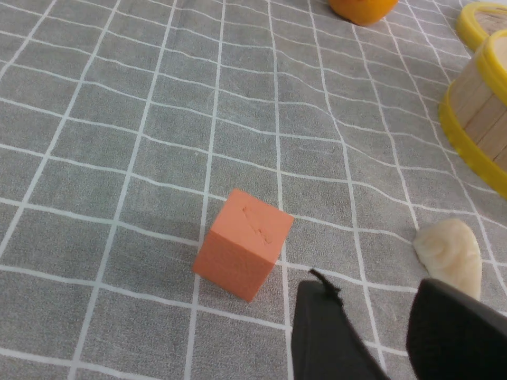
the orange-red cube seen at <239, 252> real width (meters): 0.033
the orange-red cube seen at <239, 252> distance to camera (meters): 0.222
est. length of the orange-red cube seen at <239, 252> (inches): 1.9
